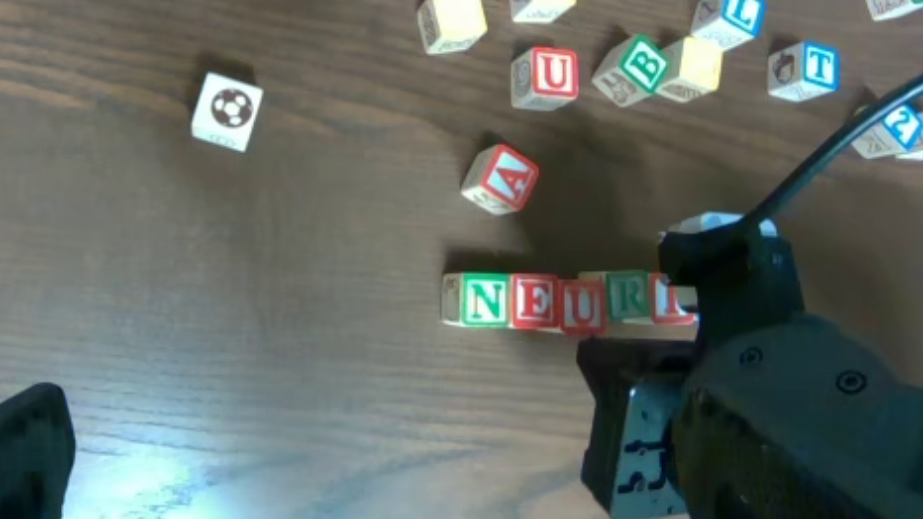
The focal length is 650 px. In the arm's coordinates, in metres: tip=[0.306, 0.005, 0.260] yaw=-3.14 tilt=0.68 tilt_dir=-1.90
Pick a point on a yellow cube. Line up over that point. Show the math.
Yellow cube: pixel (692, 78)
Spot straight below the gripper: (239, 341)
Offset right in the picture ≈ 0.277 m
Offset up in the picture ≈ 0.168 m
Picture right, in the arm's axes = (cos(yaw), sin(yaw)) = (cos(-3.14), sin(-3.14)) = (-1.000, -0.002)
Picture up, in the arm's axes = (-sin(yaw), cos(yaw)) = (0.002, -1.000)
Move = offset right · picture right + offset up · picture up = 0.277 · (-1.000, -0.002) + 0.168 · (0.002, -1.000) = (-0.277, -0.169) m
New position = tip + move = (0.306, 0.005) + (-0.277, -0.169) = (0.029, -0.164) m
Length of the move = √((-0.277)² + (-0.169)²) = 0.324 m
Lined up to begin with (within 0.02 m)? 0.324 ≥ 0.02, so no
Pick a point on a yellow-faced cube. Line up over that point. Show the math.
Yellow-faced cube: pixel (450, 14)
Spot straight below the gripper: (239, 341)
Offset right in the picture ≈ 0.110 m
Offset up in the picture ≈ 0.189 m
Picture right, in the arm's axes = (cos(yaw), sin(yaw)) = (cos(-3.14), sin(-3.14)) = (-1.000, -0.002)
Picture up, in the arm's axes = (-sin(yaw), cos(yaw)) = (0.002, -1.000)
Move = offset right · picture right + offset up · picture up = 0.110 · (-1.000, -0.002) + 0.189 · (0.002, -1.000) = (-0.110, -0.189) m
New position = tip + move = (0.306, 0.005) + (-0.110, -0.189) = (0.196, -0.184) m
Length of the move = √((-0.110)² + (-0.189)²) = 0.219 m
Lined up to begin with (within 0.02 m)? 0.219 ≥ 0.02, so no
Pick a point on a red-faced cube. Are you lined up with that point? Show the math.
Red-faced cube: pixel (547, 66)
Spot straight below the gripper: (239, 341)
Offset right in the picture ≈ 0.173 m
Offset up in the picture ≈ 0.165 m
Picture right, in the arm's axes = (cos(yaw), sin(yaw)) = (cos(-3.14), sin(-3.14)) = (-1.000, -0.002)
Picture up, in the arm's axes = (-sin(yaw), cos(yaw)) = (0.002, -1.000)
Move = offset right · picture right + offset up · picture up = 0.173 · (-1.000, -0.002) + 0.165 · (0.002, -1.000) = (-0.173, -0.165) m
New position = tip + move = (0.306, 0.005) + (-0.173, -0.165) = (0.133, -0.160) m
Length of the move = √((-0.173)² + (-0.165)²) = 0.239 m
Lined up (within 0.02 m)? 0.239 ≥ 0.02, so no
